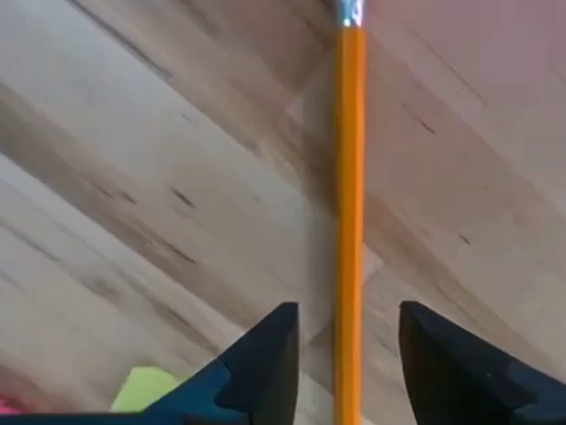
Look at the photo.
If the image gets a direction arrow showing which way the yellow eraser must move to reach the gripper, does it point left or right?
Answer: right
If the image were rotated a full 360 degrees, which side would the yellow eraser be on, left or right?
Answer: left
